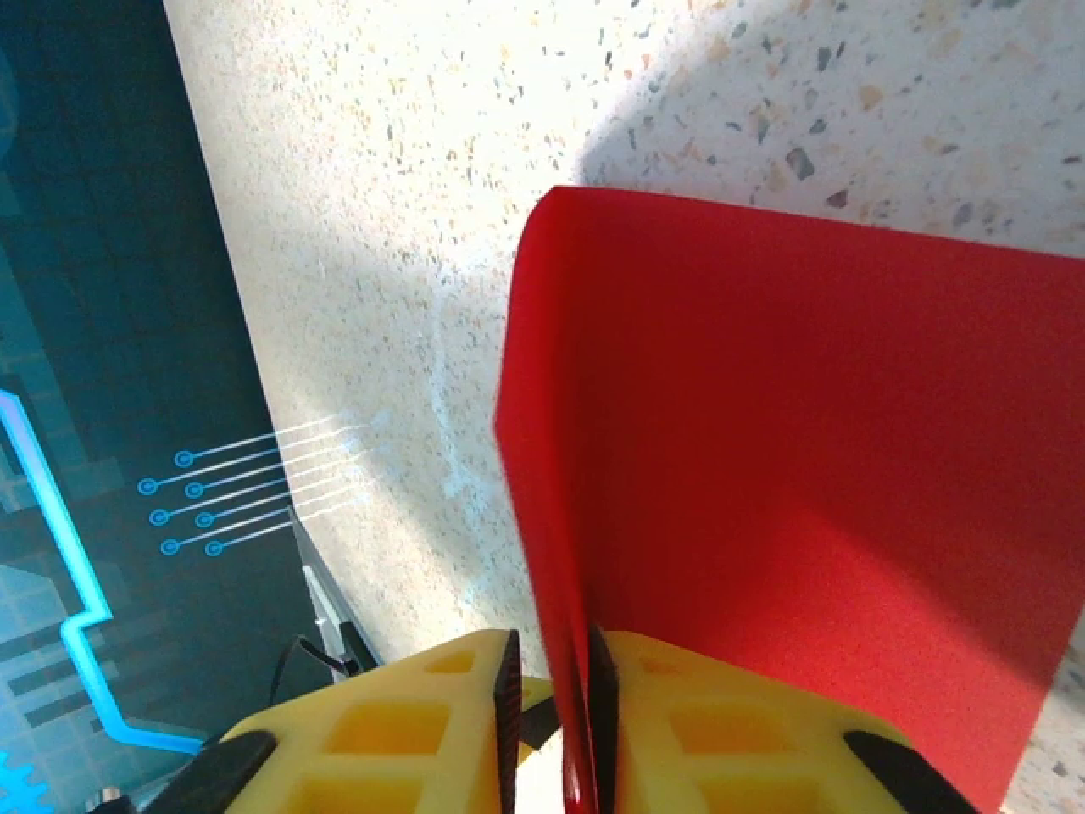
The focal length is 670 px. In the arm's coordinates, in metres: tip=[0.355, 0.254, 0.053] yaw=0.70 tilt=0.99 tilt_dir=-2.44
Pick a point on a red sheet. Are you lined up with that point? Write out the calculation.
Red sheet: at (792, 436)
Spot straight below the gripper: (749, 560)
Error right in the picture ≈ 0.004 m
Error up in the picture ≈ 0.025 m
Picture right, in the arm's axes = (cos(yaw), sin(yaw)) = (cos(0.70), sin(0.70)) = (0.765, 0.644)
Picture up, in the arm's axes = (-sin(yaw), cos(yaw)) = (-0.644, 0.765)
Move = error right × picture right + error up × picture up = 0.004 × (0.765, 0.644) + 0.025 × (-0.644, 0.765) = (-0.013, 0.022) m
Target = tip + move = (0.355, 0.254) + (-0.013, 0.022) = (0.342, 0.276) m
Distance to move = √((-0.013)² + 0.022²) = 0.026 m
Lined up (within 0.02 m)? 0.026 ≥ 0.02, so no
